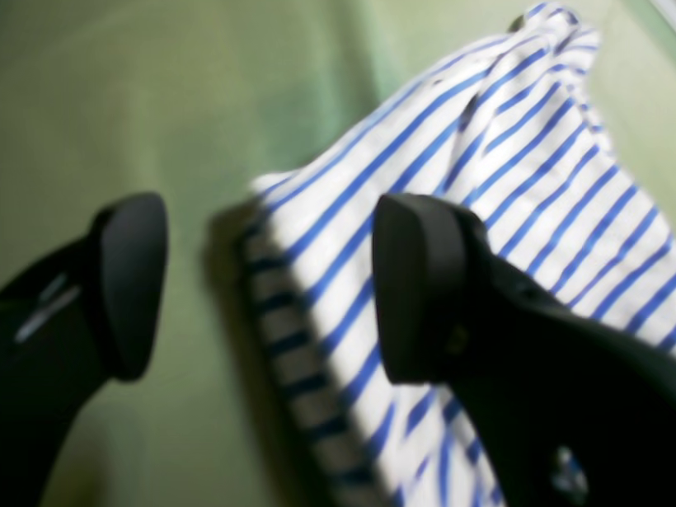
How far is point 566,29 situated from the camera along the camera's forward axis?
0.42 meters

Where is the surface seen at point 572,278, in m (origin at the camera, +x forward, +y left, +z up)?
(0.295, -0.141, -0.015)

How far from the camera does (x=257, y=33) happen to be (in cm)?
25.4

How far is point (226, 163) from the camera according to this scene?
8.49 inches

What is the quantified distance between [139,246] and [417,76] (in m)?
0.26

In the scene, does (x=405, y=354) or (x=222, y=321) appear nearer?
(x=405, y=354)

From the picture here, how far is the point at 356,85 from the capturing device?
0.915ft

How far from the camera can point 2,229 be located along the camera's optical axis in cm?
15.6

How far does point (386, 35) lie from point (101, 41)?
185mm

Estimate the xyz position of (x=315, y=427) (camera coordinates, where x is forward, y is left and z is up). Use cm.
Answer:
(18.7, 1.0, -7.2)

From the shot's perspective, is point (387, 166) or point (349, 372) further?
point (387, 166)

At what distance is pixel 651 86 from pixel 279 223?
1.507 feet

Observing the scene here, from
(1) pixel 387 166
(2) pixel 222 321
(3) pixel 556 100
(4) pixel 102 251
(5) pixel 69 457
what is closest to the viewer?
(4) pixel 102 251

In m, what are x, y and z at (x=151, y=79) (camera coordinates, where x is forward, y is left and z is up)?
(0.210, 0.092, 0.086)

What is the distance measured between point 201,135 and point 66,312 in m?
0.16

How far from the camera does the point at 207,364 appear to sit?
0.18 metres

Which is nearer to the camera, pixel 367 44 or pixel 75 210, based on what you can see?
pixel 75 210

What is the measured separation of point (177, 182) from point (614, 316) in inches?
10.72

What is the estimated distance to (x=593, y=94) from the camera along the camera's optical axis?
41.6 centimetres

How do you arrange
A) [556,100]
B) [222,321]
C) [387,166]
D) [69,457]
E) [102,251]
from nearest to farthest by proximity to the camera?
1. [102,251]
2. [69,457]
3. [222,321]
4. [387,166]
5. [556,100]

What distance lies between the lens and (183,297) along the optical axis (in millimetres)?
184

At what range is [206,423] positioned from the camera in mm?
173

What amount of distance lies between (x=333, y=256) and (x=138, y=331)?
0.385 ft
